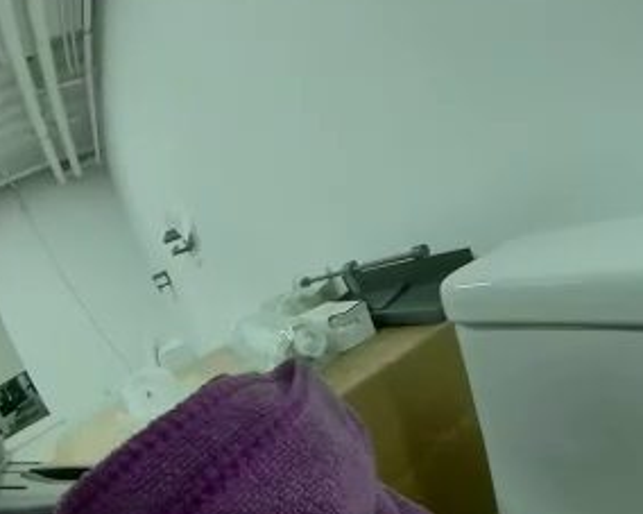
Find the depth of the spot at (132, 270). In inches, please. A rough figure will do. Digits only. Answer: 118
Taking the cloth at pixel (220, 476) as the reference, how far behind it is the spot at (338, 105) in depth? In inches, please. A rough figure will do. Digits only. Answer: 17
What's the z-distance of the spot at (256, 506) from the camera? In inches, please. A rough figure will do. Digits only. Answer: 3
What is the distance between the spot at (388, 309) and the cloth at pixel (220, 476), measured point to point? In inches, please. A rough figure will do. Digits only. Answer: 16
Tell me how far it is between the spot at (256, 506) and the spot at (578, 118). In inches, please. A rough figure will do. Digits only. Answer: 15
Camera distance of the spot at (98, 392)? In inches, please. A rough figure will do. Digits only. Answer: 105
